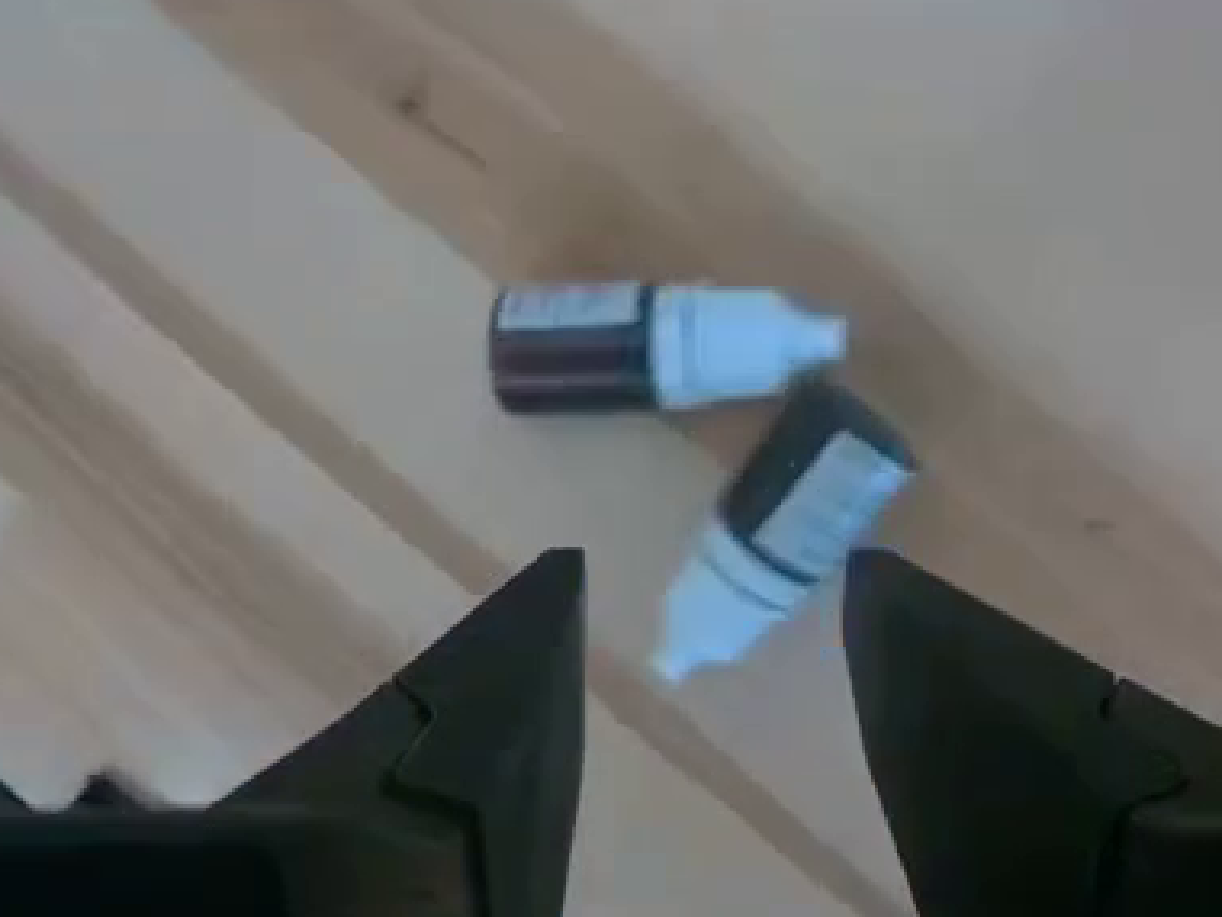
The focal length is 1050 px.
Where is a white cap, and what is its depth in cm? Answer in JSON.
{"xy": [738, 339], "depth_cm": 14.3}
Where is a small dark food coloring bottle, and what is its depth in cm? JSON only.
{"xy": [619, 342], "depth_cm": 14.3}
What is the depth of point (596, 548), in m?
0.168
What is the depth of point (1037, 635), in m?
0.083
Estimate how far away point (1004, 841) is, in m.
0.072
